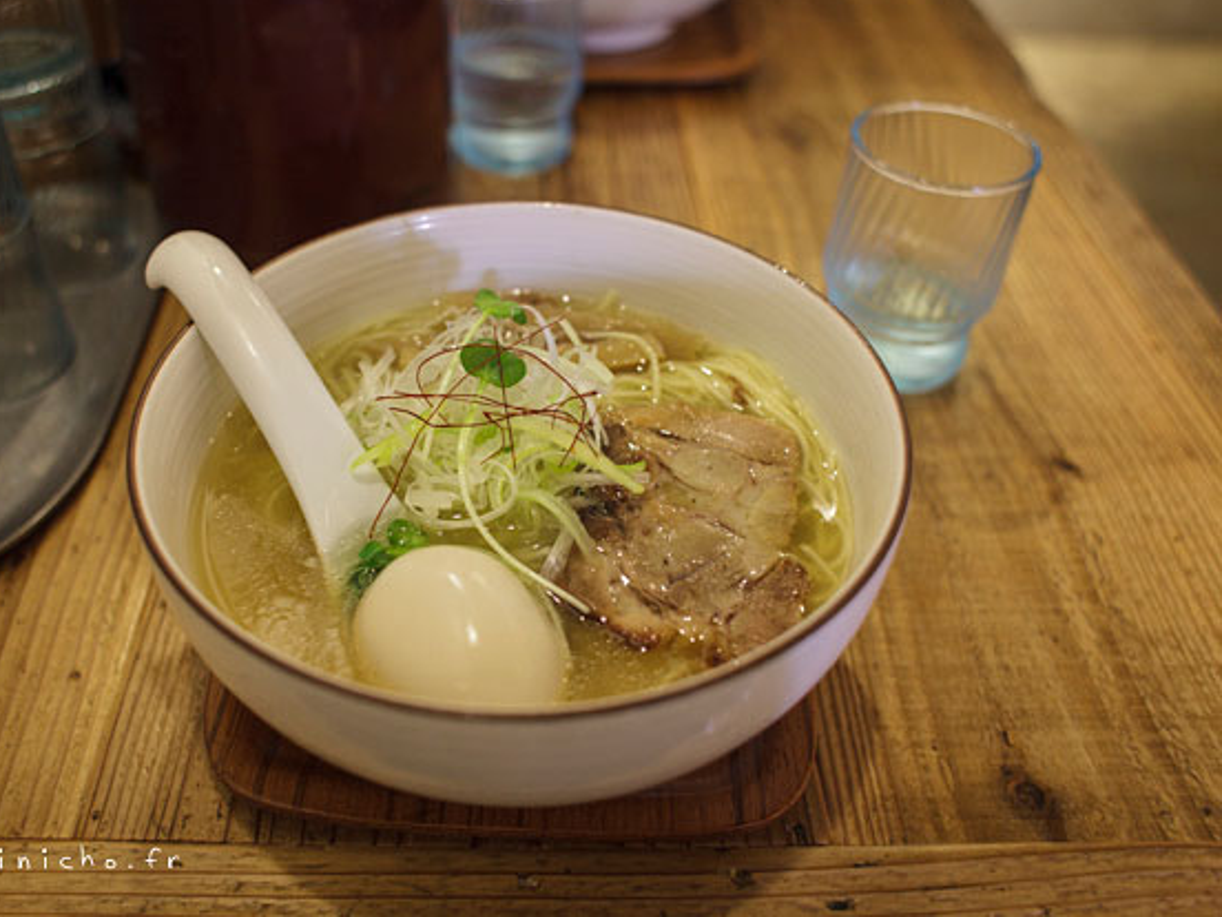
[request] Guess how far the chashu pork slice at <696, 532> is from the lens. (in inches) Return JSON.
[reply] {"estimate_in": 15.0}
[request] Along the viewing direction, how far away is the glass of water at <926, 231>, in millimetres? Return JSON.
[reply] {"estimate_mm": 477}
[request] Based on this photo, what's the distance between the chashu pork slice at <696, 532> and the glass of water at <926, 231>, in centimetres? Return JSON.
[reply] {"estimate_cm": 15.9}
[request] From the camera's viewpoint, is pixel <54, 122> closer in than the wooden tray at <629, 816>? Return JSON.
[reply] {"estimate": false}
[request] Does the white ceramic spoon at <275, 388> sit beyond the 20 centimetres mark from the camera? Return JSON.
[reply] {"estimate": true}
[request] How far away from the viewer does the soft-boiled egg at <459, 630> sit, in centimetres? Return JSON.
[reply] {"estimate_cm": 32.7}
